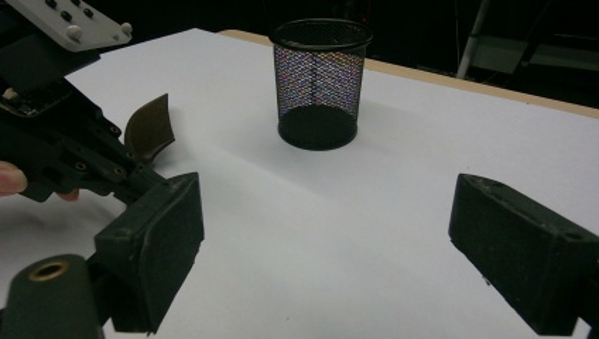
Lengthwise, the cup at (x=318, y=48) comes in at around 12.5cm.
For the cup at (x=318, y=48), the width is 7.5cm.
